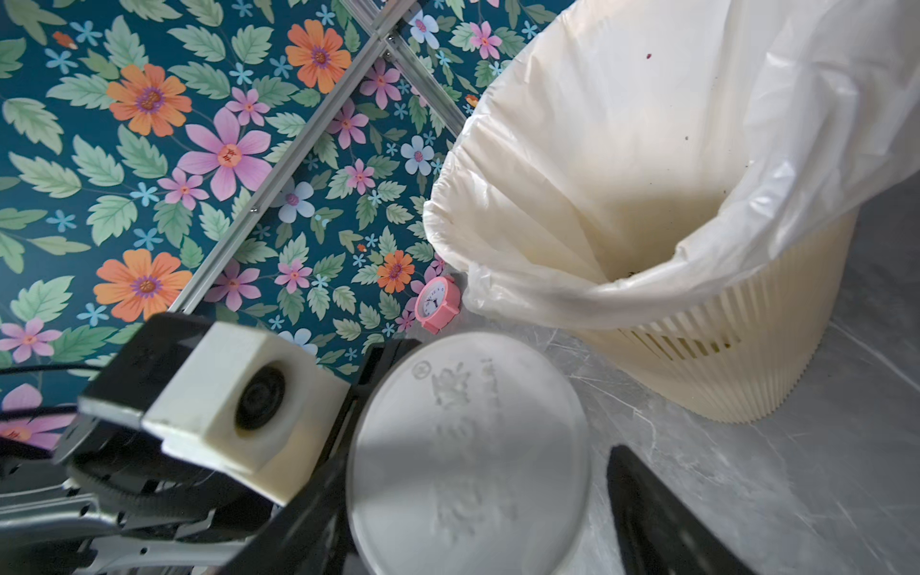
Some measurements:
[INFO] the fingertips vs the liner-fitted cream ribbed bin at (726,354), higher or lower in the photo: Lower.
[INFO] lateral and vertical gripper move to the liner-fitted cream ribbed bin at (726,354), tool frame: Right by 0.144 metres, then down by 0.031 metres.
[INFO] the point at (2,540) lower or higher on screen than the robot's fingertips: Lower.
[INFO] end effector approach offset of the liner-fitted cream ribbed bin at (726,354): 0.087 metres.
